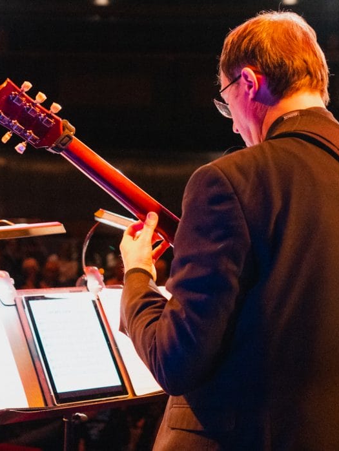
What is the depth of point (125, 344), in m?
2.020
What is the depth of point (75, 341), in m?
1.921
